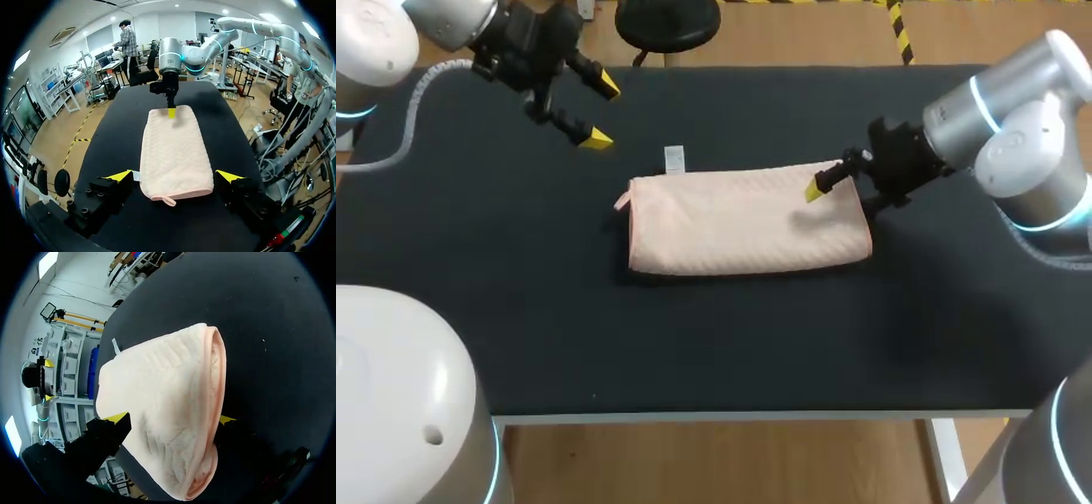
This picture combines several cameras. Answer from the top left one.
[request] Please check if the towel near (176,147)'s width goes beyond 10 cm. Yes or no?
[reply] Yes
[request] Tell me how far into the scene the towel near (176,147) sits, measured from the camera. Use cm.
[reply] 32.9 cm
